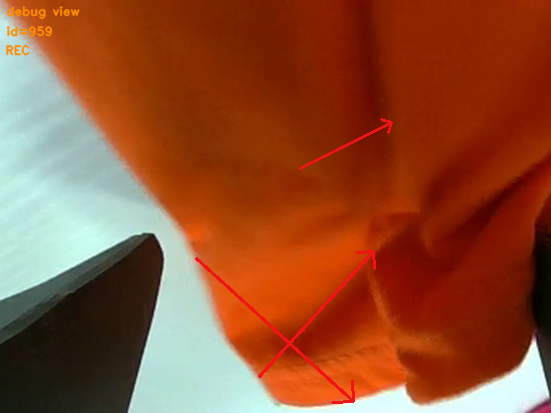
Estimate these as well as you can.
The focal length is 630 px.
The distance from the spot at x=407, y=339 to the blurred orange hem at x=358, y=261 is 0.02m.
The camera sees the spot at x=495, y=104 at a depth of 0.12m.
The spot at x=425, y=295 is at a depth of 0.14m.
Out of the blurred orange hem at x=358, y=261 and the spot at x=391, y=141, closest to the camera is the spot at x=391, y=141.
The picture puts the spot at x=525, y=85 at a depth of 0.12m.
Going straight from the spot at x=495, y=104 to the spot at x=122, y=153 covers 0.08m.
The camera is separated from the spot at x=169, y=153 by 0.13m.
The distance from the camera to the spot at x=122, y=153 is 0.13m.
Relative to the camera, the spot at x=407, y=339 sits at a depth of 0.14m.
